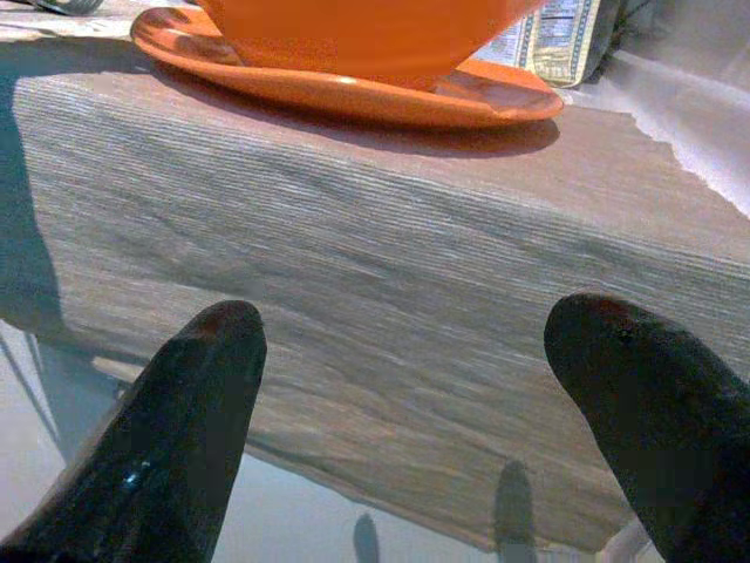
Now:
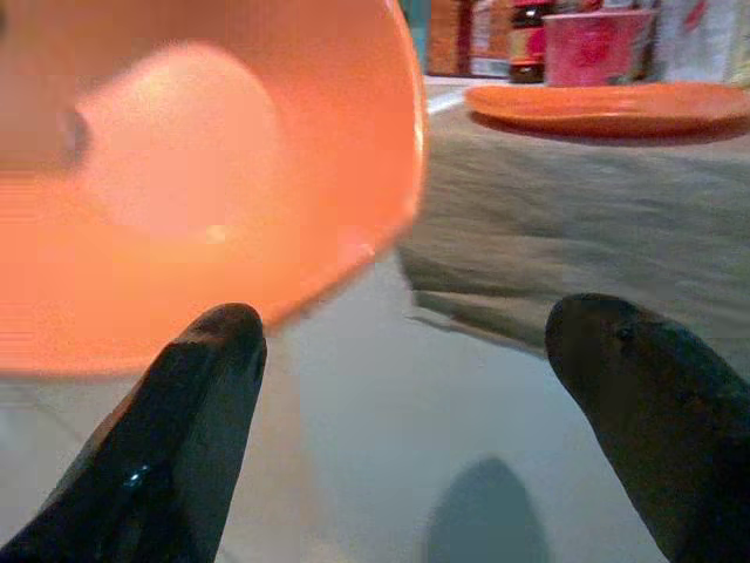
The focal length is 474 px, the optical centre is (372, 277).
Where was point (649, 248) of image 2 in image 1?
[370, 331]
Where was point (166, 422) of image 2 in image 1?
on the gripper
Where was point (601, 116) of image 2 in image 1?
[281, 80]
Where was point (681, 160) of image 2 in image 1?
[413, 186]
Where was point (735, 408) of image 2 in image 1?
on the gripper
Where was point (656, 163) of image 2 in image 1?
[374, 187]
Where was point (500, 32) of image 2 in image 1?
out of view
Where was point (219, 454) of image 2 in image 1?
on the gripper
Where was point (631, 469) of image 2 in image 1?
on the gripper
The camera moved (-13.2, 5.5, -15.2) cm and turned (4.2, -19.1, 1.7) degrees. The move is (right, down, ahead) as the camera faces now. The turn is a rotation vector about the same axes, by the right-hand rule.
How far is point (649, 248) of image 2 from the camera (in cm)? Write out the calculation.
In image 1: (370, 331)
Lens distortion: small
With the camera's turn undone = (370, 331) rotated by (-4.2, 19.1, -1.7) degrees = (537, 369)
Disparity in y = 369 - 248 = 121 px
Pixels from centre = 369 - 277 = 92 px
Depth = (focal length * move down - pixels from centre * move ahead) / disparity = (474 * 5.5 - 92 * (-15.2)) / 121 = (2607 - (-1398.4)) / 121 = 4005.4 / 121 = 33.1 cm
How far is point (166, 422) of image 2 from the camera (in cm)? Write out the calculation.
In image 1: it moves with the camera, so can't triangulate
Depth by eye ≈ 6.2 cm
